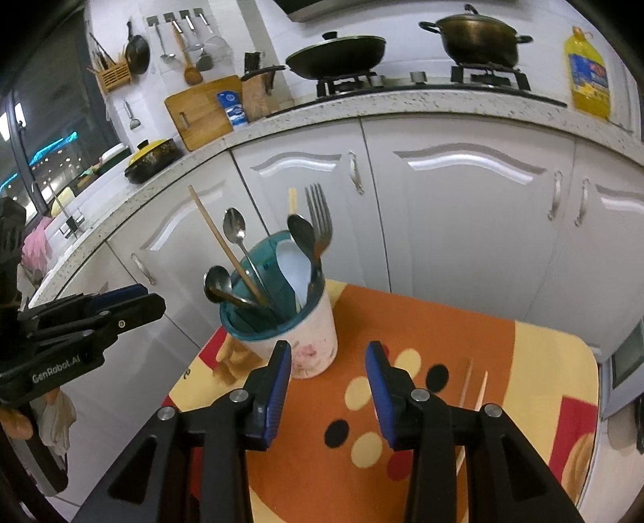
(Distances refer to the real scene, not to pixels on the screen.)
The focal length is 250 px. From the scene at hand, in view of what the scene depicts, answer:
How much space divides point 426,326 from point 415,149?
1.154 feet

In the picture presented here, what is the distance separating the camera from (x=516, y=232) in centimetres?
41.0

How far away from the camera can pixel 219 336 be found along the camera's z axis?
0.392 metres

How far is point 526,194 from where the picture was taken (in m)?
0.342

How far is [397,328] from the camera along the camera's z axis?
0.314m

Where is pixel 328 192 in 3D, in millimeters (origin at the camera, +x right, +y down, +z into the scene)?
(10, -246, 625)

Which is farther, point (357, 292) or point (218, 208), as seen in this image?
point (218, 208)

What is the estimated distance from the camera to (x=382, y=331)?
1.044ft

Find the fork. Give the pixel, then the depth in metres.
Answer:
(320, 220), 0.197 metres

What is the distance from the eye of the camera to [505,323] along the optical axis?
26.2cm

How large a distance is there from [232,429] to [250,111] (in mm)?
1161

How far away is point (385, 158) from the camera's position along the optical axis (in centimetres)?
47.2

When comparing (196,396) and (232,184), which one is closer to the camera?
(196,396)

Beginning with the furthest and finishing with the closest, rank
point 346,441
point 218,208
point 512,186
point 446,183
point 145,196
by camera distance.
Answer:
1. point 218,208
2. point 145,196
3. point 446,183
4. point 512,186
5. point 346,441

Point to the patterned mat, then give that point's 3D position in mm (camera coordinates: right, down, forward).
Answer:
(422, 322), at (129, 48, 309)

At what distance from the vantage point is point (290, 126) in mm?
490

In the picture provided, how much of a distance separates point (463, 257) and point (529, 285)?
0.203 meters

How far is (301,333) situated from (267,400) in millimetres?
144

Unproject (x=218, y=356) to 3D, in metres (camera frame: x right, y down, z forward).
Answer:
(-0.169, 0.113, 0.360)
